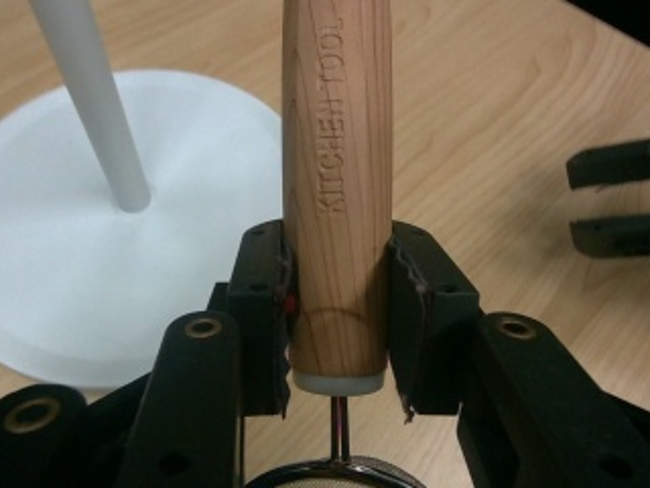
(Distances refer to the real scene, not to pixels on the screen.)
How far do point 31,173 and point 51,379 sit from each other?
0.120 metres

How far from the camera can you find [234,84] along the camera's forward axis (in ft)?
0.991

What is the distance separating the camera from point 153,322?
0.209 meters

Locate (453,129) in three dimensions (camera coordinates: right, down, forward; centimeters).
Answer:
(8.7, -7.9, 30.8)

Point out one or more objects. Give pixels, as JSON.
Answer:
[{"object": "handle", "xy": [340, 171]}]

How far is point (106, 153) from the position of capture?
0.652ft

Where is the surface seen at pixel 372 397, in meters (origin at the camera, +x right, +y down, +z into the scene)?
(0.023, 0.075, 0.216)

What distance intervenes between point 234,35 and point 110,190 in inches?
6.40

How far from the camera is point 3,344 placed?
193mm

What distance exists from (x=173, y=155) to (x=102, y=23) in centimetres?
14.8

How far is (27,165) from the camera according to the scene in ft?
0.783

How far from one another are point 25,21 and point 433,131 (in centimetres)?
30.7

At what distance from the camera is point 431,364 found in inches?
3.04

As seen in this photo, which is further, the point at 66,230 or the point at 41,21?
the point at 66,230

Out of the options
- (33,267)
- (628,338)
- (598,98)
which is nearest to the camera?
(33,267)

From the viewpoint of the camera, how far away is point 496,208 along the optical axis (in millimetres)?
280

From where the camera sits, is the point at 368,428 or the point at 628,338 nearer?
the point at 368,428

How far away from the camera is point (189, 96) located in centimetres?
28.0
